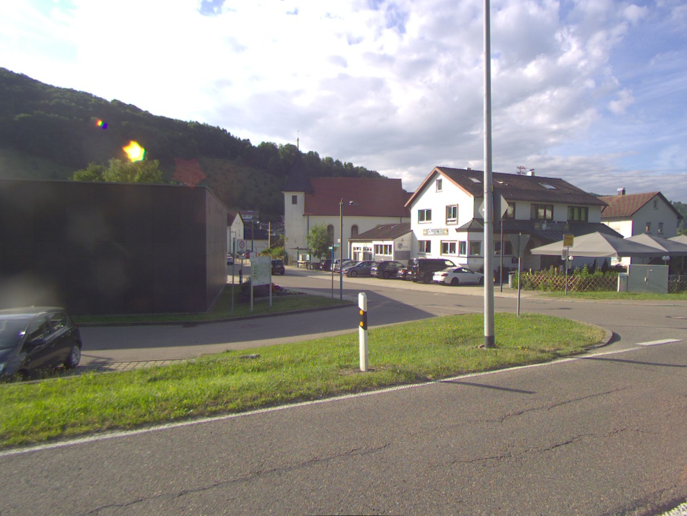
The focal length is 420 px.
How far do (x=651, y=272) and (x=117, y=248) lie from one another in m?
27.4

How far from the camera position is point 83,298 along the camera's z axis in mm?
18897

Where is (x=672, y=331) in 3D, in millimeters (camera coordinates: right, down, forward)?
(7790, 1666, 9761)

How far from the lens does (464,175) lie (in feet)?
128

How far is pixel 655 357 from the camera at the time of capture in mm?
6693

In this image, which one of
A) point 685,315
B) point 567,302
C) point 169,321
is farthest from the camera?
point 567,302

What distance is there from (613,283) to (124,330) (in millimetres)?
25122

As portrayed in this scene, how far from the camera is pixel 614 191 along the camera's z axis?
52.8 m

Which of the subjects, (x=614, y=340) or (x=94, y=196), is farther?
(x=94, y=196)

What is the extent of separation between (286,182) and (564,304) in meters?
58.4

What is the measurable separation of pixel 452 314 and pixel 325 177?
6068cm

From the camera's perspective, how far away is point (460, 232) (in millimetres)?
35278

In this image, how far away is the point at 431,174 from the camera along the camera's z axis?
41.2 meters

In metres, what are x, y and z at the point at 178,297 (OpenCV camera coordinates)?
(-7.63, 1.76, 19.77)

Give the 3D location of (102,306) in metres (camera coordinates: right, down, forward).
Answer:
(-10.70, 2.06, 19.10)

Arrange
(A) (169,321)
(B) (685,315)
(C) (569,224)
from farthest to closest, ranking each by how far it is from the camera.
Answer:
(C) (569,224)
(A) (169,321)
(B) (685,315)

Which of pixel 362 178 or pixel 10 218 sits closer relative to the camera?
pixel 10 218

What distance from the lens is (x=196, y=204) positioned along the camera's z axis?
19.7 meters

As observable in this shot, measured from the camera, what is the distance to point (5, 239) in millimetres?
18278

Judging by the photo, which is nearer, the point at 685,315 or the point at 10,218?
the point at 685,315

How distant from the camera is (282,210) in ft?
232

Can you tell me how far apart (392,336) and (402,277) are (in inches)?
1032

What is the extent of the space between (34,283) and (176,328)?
818 cm
